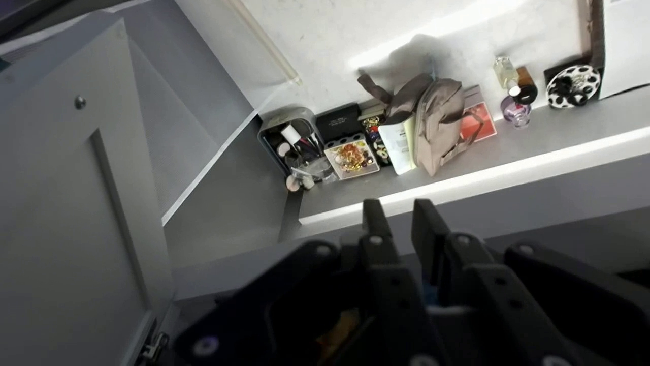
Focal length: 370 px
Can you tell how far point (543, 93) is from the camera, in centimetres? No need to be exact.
82cm
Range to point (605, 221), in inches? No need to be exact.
13in
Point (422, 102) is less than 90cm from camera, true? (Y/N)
Y
